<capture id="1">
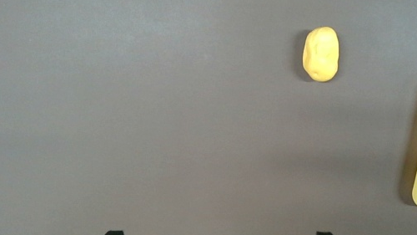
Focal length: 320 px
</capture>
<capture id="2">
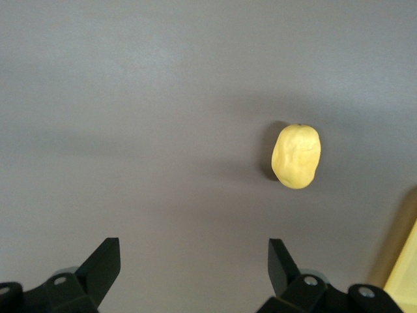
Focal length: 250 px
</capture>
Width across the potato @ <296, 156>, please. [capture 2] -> My estimate is 5.6 cm.
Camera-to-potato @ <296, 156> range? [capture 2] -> Looks like 29.5 cm.
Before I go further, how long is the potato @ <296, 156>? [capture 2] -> close to 8.0 cm
